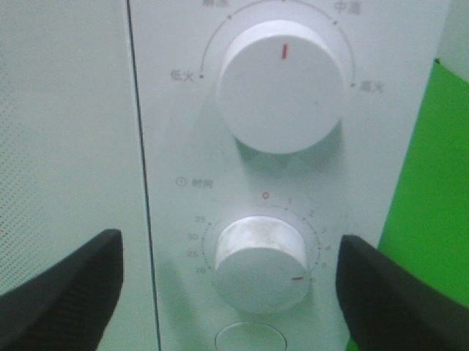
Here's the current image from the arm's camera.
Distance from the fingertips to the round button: 79 mm.
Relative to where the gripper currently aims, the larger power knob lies 13 mm right and 55 mm up.
